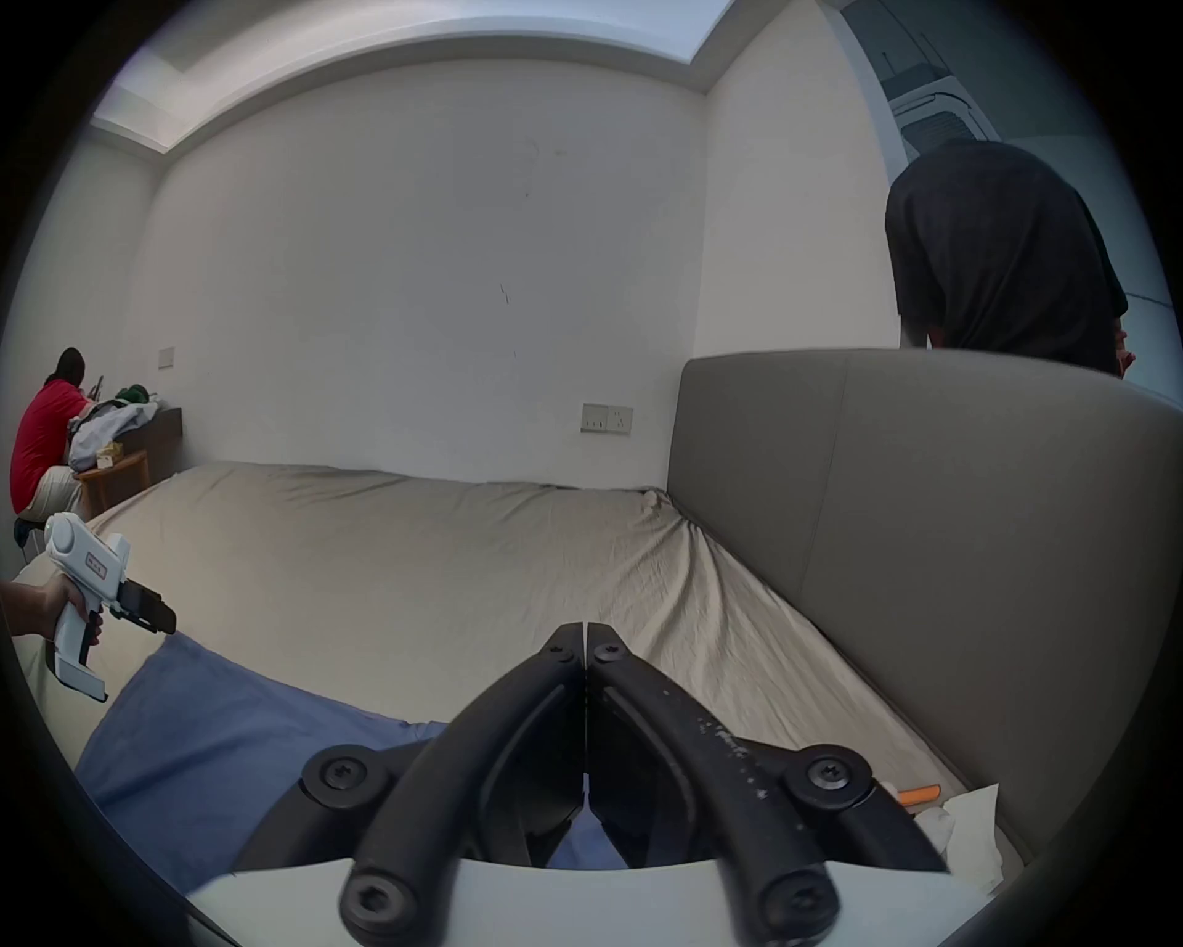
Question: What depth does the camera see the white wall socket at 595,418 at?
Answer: ~47.6 in

